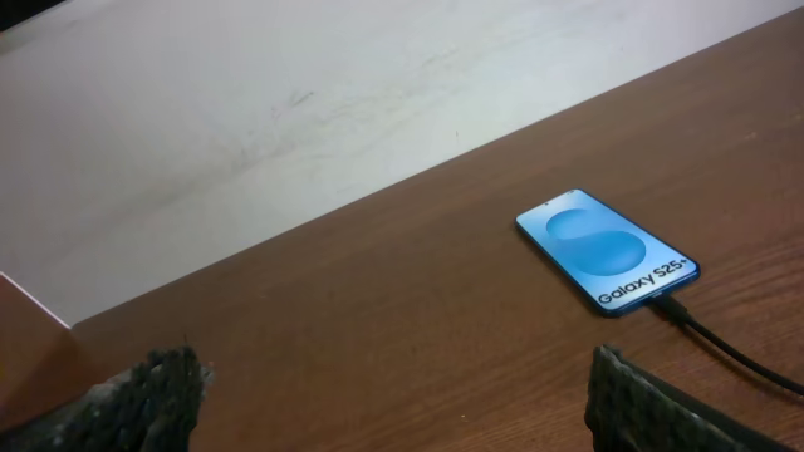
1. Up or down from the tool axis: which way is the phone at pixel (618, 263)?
down
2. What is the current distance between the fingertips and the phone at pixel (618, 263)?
27.7cm
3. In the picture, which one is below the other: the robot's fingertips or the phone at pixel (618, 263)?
the robot's fingertips
